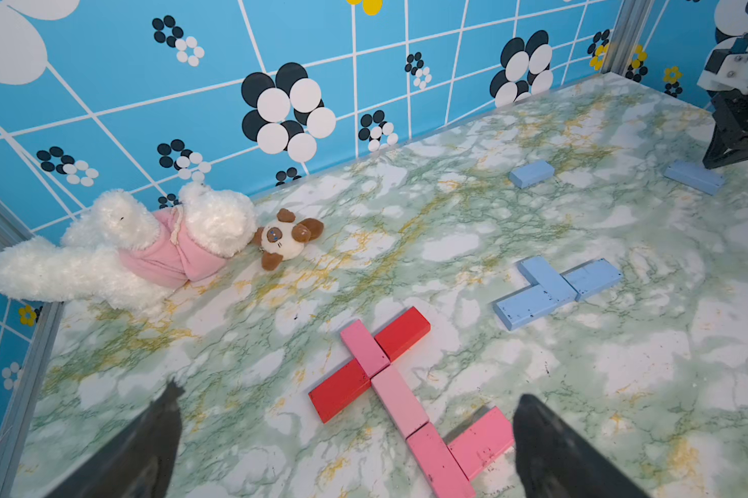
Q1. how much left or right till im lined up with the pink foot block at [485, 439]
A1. right by 132mm

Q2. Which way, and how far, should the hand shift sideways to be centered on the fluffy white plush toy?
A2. left by 247mm

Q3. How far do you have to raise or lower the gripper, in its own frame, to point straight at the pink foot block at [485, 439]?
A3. down by 222mm

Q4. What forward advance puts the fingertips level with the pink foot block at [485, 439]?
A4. 132mm

